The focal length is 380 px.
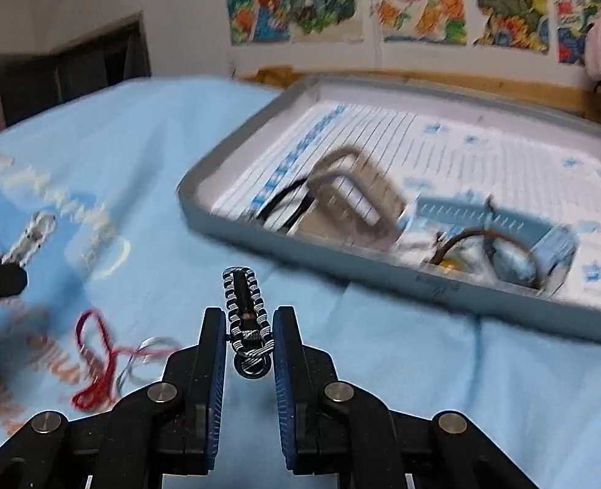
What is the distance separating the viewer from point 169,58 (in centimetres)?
136.6

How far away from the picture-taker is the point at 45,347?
0.17 meters

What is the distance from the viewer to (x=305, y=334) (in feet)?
0.62

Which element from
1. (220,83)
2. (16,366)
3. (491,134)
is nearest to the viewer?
(16,366)

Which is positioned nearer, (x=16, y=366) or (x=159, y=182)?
(x=16, y=366)

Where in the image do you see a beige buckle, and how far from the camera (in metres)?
(348,192), 0.224 metres

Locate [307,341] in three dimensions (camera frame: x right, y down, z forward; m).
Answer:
(0.004, 0.048, 0.186)

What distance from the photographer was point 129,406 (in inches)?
2.71

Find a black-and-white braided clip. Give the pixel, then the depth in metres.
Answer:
(246, 312), 0.120 metres

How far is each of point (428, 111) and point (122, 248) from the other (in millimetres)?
318

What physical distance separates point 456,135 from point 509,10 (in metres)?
0.81

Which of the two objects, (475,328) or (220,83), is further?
(220,83)

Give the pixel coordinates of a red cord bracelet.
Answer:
[93, 361]

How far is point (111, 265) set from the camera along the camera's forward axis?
0.23 m

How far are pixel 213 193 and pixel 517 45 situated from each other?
0.99 m

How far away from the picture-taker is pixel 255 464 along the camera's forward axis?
121 mm

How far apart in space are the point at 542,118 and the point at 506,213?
18.6 centimetres

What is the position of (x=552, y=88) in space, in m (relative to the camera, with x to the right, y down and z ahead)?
(0.707, -0.400, 0.801)

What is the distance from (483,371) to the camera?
0.15 metres

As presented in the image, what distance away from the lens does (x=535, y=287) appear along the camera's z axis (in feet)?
0.53
